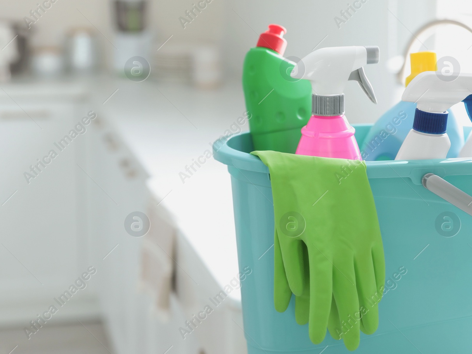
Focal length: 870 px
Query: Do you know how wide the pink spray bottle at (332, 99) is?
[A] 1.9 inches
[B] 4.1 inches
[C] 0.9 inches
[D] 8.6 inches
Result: B
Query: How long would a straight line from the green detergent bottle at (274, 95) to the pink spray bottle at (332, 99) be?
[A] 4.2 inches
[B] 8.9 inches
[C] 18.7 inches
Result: A
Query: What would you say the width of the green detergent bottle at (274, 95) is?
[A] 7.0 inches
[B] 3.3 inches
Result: B
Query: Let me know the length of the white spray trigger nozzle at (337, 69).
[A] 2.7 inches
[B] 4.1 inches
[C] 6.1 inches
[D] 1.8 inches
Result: B
